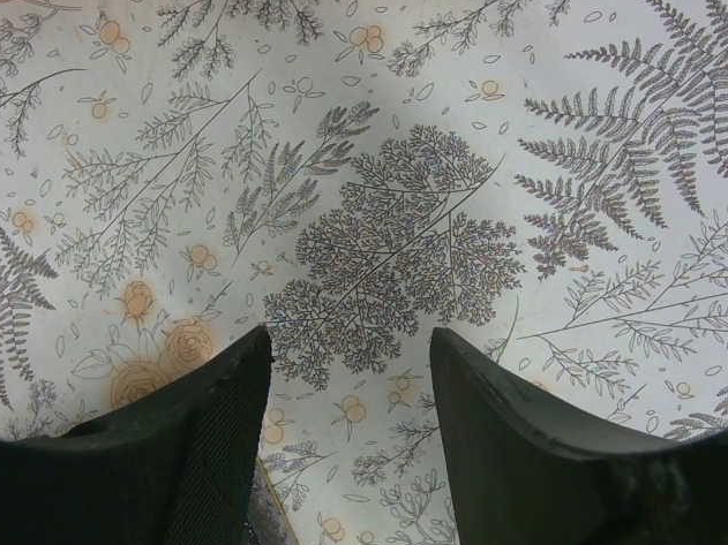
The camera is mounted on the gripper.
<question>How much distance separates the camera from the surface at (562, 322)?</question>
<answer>25.6 centimetres</answer>
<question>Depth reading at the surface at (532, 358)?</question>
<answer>25.8 centimetres</answer>
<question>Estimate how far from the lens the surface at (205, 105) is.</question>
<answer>26.7 centimetres</answer>
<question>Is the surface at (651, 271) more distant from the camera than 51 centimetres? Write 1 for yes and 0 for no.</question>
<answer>0</answer>
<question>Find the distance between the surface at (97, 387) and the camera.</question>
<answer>28.2 centimetres</answer>
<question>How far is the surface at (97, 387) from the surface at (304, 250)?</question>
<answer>14.5 centimetres</answer>
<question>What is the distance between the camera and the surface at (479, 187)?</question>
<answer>25.6 centimetres</answer>
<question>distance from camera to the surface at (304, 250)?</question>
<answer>26.6 centimetres</answer>
